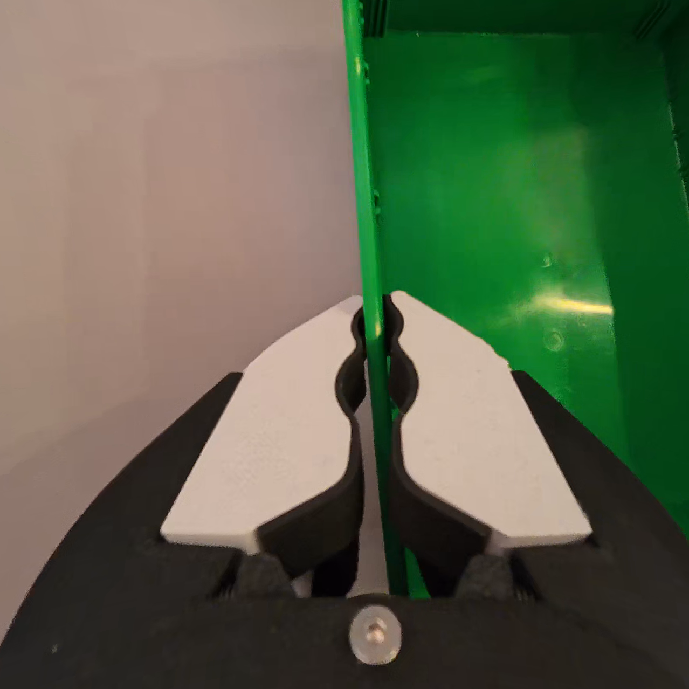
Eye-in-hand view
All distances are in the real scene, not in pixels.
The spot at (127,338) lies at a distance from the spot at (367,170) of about 0.174 m.
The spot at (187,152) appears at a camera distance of 0.249 m.
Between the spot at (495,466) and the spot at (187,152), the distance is 0.246 m.
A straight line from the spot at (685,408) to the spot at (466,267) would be 0.137 m long.
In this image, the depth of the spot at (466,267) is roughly 0.221 m.
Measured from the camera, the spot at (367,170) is 0.122 m away.
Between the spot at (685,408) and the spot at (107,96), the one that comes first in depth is the spot at (685,408).
